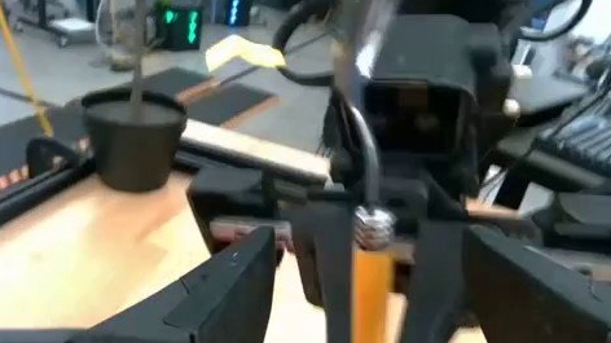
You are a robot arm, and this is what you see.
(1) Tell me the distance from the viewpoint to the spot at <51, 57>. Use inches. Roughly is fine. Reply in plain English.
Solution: The z-distance from the camera to the spot at <51, 57> is 139 inches.
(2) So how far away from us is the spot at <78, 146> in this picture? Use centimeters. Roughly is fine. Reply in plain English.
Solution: The spot at <78, 146> is at a depth of 52 centimeters.
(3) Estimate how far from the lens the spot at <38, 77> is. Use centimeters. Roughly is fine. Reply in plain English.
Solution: The spot at <38, 77> is at a depth of 310 centimeters.
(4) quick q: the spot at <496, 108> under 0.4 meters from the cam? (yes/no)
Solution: Yes.
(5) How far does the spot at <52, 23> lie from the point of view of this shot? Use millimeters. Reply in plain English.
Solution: In camera coordinates, the spot at <52, 23> has a depth of 3943 millimeters.
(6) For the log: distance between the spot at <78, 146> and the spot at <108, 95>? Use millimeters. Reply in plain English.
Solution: The estimated distance from the spot at <108, 95> to the spot at <78, 146> is 73 millimeters.
